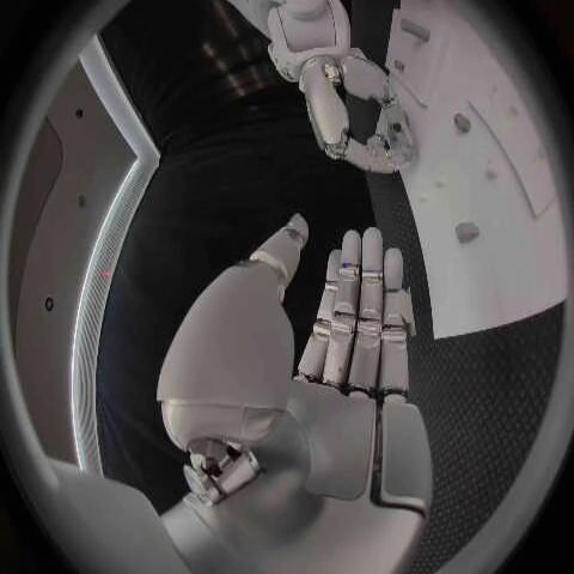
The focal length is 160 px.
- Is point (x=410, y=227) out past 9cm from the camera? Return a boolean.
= true
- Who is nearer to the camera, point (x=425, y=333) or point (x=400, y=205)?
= point (x=425, y=333)
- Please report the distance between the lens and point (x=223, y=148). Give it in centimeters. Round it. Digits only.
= 110
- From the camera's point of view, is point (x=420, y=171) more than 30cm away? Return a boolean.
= false
